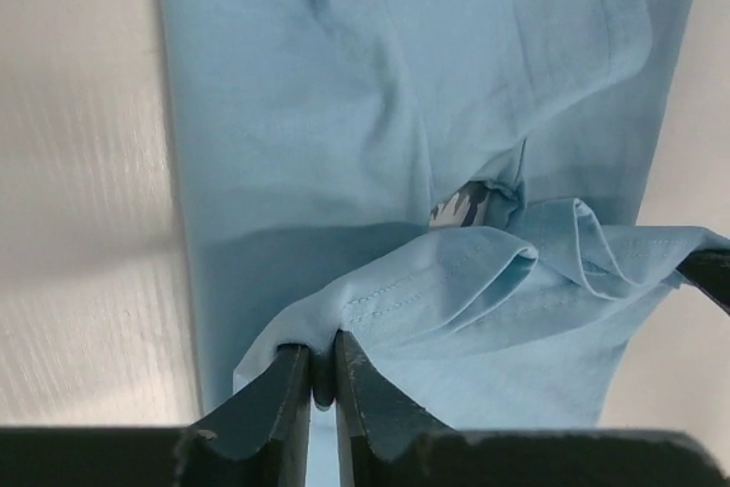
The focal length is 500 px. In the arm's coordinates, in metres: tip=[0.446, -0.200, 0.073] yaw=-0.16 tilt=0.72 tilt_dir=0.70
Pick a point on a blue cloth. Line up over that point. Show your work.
Blue cloth: at (340, 98)
Going straight down, the gripper lands at: (260, 290)
Offset right in the picture ≈ 0.033 m
Offset up in the picture ≈ 0.068 m
Picture right, in the arm's axes = (cos(yaw), sin(yaw)) = (cos(-0.16), sin(-0.16)) = (0.987, -0.159)
Picture up, in the arm's axes = (-sin(yaw), cos(yaw)) = (0.159, 0.987)
Move = offset right × picture right + offset up × picture up = 0.033 × (0.987, -0.159) + 0.068 × (0.159, 0.987) = (0.043, 0.062) m
Target = tip + move = (0.446, -0.200) + (0.043, 0.062) = (0.489, -0.138) m
Length of the move = √(0.043² + 0.062²) = 0.075 m
Lined up to begin with (within 0.02 m)? 0.075 ≥ 0.02, so no
